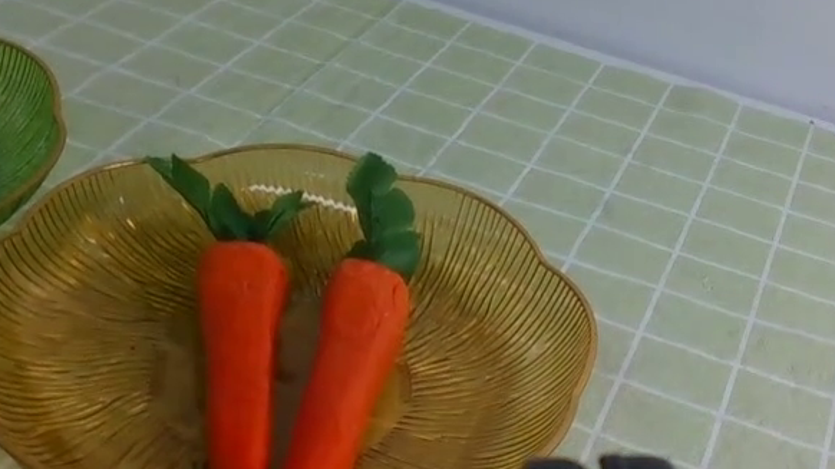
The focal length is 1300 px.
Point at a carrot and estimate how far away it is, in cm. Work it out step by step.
Pixel: (366, 289)
Opposite edges: (318, 341), (397, 359)
Span in the image = √((397 − 318)² + (359 − 341)²) = 81 px
Actual span ≈ 3.3 cm
Distance = focal length × actual span / span in the image = 1300 × 3.3 / 81 = 53.0 cm
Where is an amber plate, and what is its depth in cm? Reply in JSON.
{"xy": [66, 313], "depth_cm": 53.9}
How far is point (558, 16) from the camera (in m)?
0.89
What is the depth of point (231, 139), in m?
0.71
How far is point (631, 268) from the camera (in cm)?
67.5
